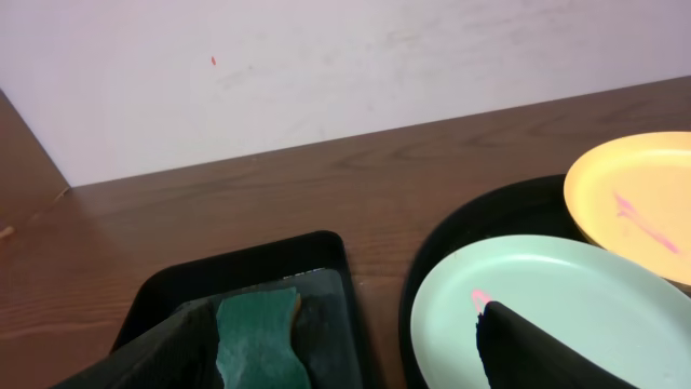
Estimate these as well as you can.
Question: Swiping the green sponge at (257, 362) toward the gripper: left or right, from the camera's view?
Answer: Right

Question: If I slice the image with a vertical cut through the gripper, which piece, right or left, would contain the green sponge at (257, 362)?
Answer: Left

